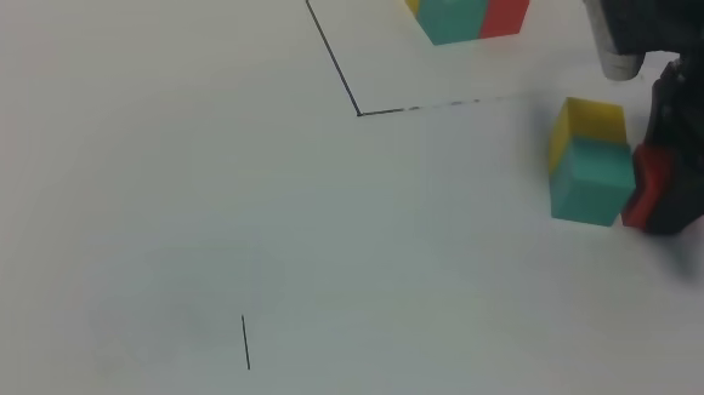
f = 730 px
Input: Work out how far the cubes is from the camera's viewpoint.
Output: roughly 18.3 inches
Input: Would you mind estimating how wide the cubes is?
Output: roughly 2.2 inches
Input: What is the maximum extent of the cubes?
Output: roughly 3.3 inches
